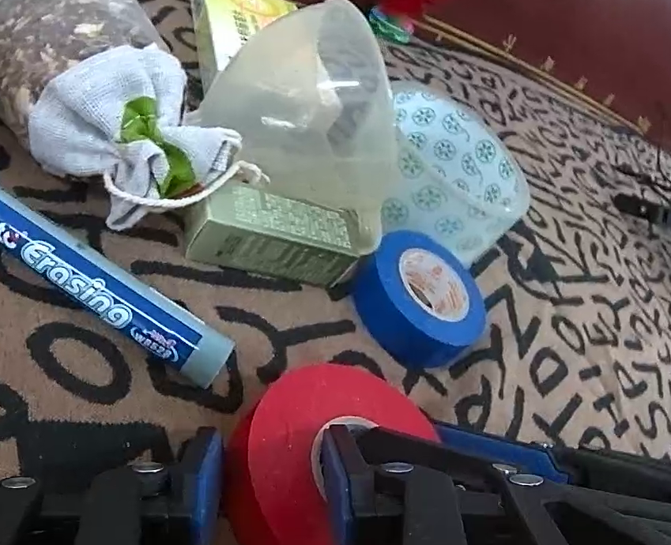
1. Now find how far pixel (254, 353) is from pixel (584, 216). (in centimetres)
34.3
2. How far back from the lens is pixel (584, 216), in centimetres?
44.2
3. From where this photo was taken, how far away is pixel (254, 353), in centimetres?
19.4
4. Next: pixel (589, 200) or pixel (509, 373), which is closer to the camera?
pixel (509, 373)
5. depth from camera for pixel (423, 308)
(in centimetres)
23.2
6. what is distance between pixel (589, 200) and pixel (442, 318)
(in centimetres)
31.2
